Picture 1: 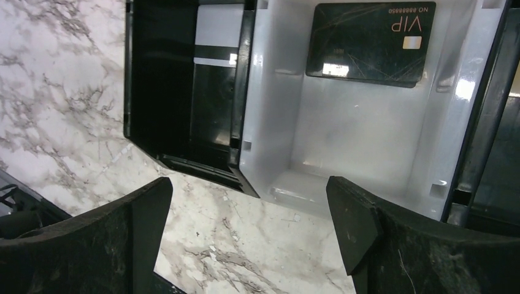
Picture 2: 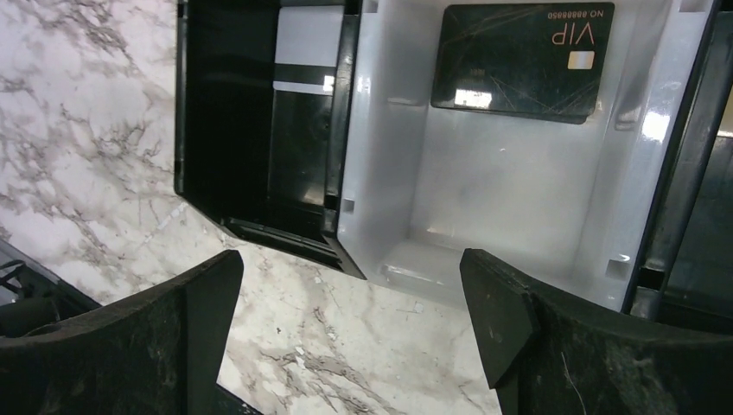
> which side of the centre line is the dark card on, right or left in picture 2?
Right
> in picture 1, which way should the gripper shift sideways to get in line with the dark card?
Right
